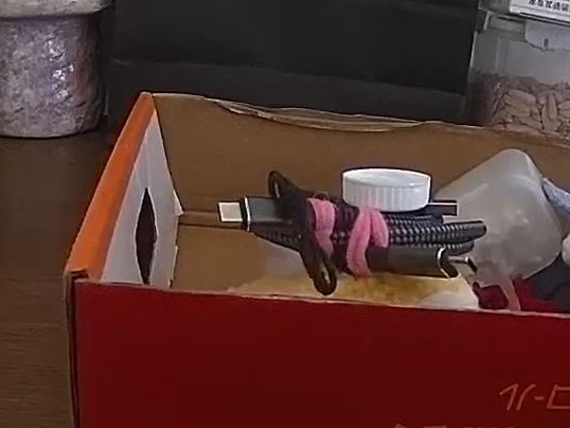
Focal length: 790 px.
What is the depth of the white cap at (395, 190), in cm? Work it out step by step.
Actual span ≈ 2.9 cm
Edge pixels: (343, 190), (430, 190)
Span in the image = 430 - 343 = 87 px
Distance from the camera = focal length · actual span / span in the image = 790 · 2.9 / 87 = 26.3 cm
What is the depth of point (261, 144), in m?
0.41
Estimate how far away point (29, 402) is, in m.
0.27
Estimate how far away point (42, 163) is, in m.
0.52
